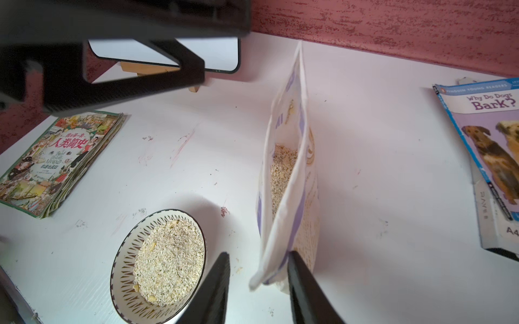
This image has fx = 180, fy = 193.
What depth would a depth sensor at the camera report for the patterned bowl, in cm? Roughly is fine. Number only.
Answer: 20
